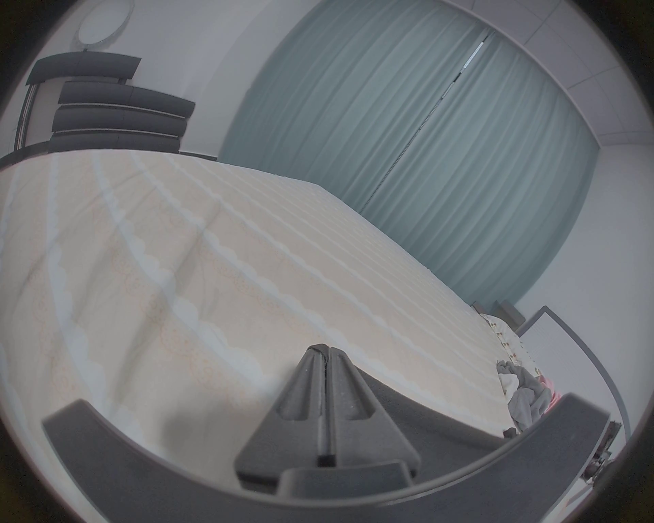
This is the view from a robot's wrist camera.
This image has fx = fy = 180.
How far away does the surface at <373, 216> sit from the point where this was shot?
132.5 cm
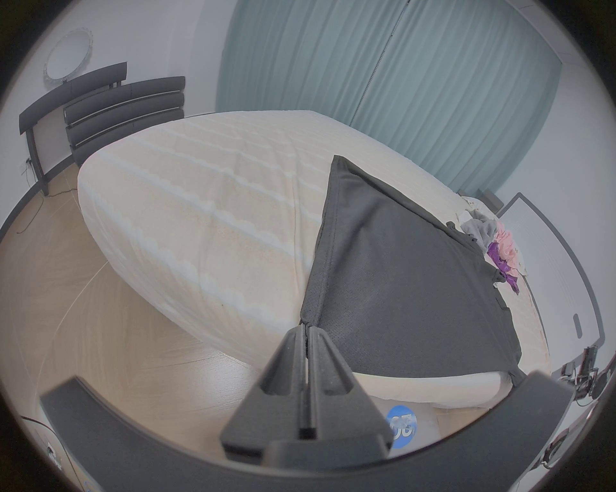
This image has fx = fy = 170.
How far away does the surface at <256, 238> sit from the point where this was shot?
18.0 cm
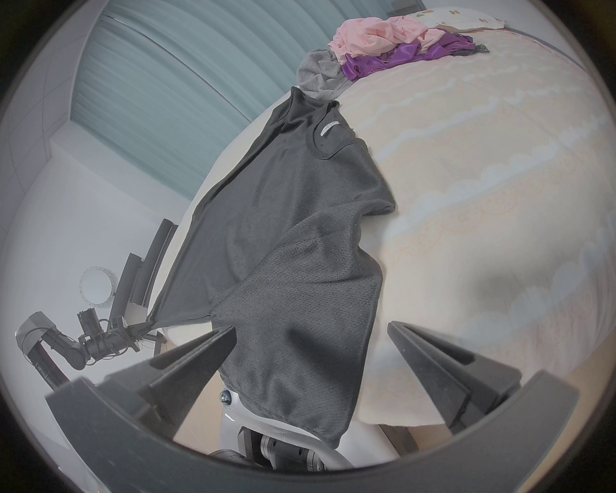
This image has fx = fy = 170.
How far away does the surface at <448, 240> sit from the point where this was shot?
7.6 cm
